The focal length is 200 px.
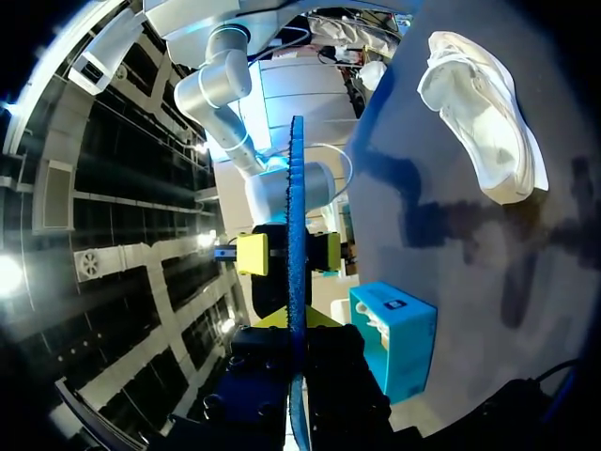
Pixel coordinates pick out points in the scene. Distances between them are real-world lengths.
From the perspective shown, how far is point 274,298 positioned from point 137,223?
508.4 centimetres

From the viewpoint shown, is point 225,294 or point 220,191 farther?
point 225,294

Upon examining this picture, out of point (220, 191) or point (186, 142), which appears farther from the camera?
point (186, 142)

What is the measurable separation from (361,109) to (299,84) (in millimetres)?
856

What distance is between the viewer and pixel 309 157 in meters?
2.117

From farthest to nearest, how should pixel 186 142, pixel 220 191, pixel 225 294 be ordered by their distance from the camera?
pixel 225 294
pixel 186 142
pixel 220 191

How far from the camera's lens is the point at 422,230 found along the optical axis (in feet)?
1.402

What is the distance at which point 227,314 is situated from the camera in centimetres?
709.2

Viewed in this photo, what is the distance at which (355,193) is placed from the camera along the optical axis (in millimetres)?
917

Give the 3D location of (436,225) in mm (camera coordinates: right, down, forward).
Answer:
(306, -12, 366)

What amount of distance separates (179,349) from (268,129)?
19.221 ft

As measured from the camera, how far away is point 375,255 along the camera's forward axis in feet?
2.520

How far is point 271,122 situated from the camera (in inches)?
81.62

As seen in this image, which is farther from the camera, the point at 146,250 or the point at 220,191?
the point at 146,250

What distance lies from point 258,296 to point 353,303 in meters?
0.581

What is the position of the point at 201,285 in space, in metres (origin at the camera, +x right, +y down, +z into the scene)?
(-3.207, 1.810, 5.815)

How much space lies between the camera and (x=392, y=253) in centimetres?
60.9

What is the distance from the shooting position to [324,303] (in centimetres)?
251.6

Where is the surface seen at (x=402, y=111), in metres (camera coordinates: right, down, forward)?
(0.264, -0.303, 0.390)

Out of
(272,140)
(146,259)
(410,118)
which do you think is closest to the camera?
(410,118)

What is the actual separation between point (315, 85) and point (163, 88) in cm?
524.1

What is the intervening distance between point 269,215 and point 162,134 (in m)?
6.152

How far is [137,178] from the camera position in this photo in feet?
11.705
